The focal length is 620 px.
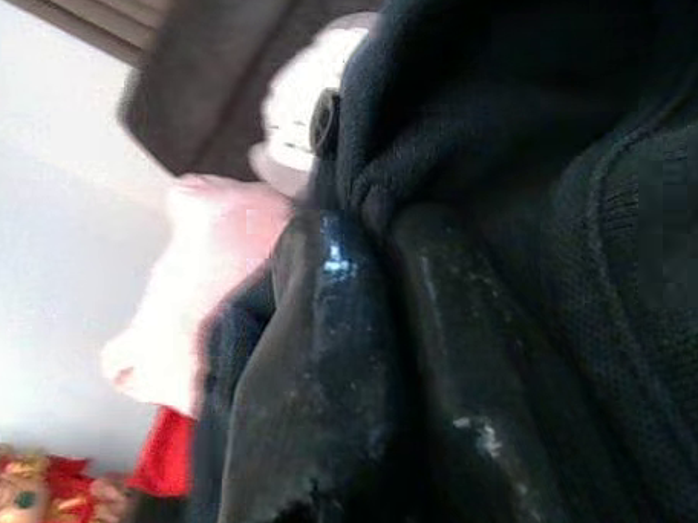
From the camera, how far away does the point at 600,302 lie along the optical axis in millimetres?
78

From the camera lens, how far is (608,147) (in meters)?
0.091

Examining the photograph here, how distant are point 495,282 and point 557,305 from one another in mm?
21

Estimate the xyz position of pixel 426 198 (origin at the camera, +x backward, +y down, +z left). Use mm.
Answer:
(-86, -9, -11)

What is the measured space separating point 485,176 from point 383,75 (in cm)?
2.1

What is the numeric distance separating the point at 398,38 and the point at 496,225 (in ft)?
0.098

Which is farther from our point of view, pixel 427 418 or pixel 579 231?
pixel 579 231

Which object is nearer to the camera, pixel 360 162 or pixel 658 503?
pixel 658 503

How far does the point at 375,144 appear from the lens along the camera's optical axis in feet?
0.289

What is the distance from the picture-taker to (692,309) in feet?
0.243

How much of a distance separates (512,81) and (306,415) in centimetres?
6.4

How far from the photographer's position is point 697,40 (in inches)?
3.63

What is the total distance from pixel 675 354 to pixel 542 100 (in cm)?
4.3

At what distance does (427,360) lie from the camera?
6.0cm

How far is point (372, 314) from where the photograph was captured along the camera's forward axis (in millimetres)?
64

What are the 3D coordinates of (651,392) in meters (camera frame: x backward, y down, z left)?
(-0.071, 0.015, -0.035)

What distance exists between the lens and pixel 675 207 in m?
0.081

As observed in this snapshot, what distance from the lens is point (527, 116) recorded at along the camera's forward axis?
0.095 metres

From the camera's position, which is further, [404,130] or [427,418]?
[404,130]

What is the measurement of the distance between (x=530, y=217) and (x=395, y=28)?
0.033m

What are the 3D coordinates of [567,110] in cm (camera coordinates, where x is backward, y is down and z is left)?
(-9.6, -2.3, -3.4)
